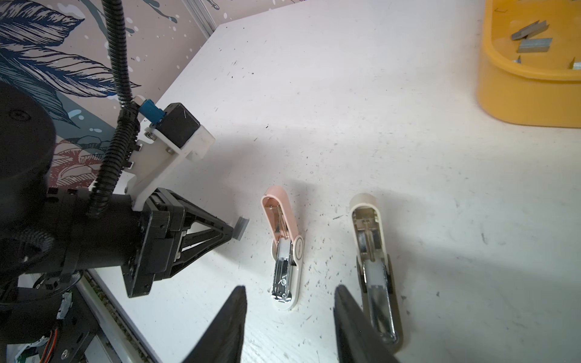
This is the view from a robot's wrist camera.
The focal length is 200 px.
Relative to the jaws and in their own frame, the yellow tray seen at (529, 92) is one hundred ninety-five millimetres to the right, seventy-one millimetres up and one hundred eleven millimetres forward.
